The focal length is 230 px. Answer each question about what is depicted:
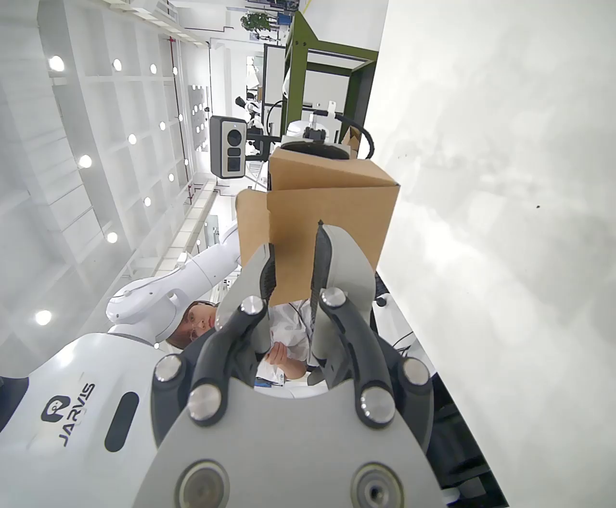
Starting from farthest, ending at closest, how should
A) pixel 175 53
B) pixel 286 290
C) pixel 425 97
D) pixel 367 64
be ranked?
pixel 175 53 → pixel 367 64 → pixel 425 97 → pixel 286 290

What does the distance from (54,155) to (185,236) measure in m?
3.145

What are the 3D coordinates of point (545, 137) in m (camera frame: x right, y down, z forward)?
(0.228, -0.101, 0.192)

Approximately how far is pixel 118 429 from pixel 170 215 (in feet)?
22.032

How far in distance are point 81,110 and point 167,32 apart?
3.425 metres

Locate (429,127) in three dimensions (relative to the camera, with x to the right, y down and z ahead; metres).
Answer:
(0.197, -0.182, 0.342)

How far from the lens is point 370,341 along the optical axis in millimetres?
72

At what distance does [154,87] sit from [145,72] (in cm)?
40.2

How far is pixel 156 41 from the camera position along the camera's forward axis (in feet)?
16.178

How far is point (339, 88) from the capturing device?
101.4cm

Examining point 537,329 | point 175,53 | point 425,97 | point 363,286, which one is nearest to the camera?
point 363,286

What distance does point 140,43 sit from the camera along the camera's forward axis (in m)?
4.438

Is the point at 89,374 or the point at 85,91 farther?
the point at 85,91

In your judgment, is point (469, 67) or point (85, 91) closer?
point (469, 67)

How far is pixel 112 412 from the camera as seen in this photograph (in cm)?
26.7

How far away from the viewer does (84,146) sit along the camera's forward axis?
143.25 inches

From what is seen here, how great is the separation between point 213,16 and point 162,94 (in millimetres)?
2152

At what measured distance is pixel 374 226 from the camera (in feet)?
0.475

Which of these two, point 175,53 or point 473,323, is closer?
point 473,323

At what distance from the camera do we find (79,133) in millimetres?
3507

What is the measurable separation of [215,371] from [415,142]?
434 millimetres

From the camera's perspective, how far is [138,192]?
4.900 meters

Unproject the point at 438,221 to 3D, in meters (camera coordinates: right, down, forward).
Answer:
(0.203, -0.035, 0.336)
